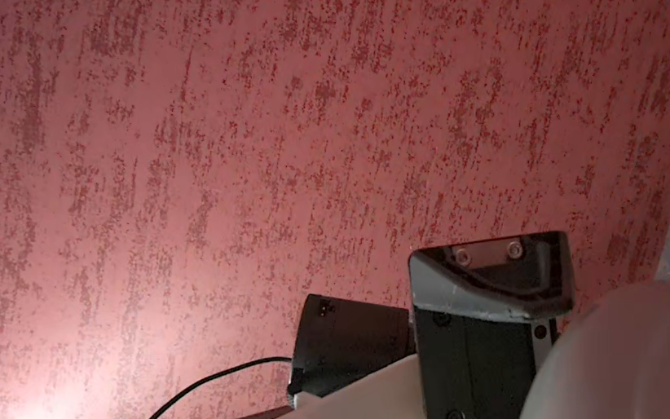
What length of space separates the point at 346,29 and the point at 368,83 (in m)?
0.064

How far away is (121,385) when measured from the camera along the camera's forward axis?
802mm

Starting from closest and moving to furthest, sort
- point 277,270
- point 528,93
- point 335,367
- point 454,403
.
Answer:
point 454,403, point 335,367, point 528,93, point 277,270

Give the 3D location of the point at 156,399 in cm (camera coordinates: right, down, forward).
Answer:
(-22.2, 23.7, 80.0)

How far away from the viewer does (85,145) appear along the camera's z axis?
768mm

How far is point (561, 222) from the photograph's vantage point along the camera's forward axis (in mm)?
724

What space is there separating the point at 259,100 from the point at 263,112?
1.3 cm

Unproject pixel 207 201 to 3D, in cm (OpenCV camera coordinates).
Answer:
(-14.6, -0.6, 76.4)

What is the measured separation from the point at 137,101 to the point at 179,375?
0.324 m

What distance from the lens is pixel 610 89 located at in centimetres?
69.8

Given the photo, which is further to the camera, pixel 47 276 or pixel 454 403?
pixel 47 276

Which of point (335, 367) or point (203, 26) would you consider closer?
point (335, 367)

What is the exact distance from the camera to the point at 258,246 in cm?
76.5

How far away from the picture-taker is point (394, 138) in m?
0.734

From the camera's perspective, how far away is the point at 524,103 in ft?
2.336

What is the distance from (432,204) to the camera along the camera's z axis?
29.06 inches

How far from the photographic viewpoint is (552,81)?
2.314 feet

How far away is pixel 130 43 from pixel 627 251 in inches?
26.86

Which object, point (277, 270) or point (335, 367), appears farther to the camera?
point (277, 270)

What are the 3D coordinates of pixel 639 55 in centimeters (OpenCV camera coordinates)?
(41.4, -20.3, 69.0)

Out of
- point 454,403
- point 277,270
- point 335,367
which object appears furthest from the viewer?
point 277,270

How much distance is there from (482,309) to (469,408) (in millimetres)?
65

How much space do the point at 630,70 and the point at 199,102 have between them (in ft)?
1.833
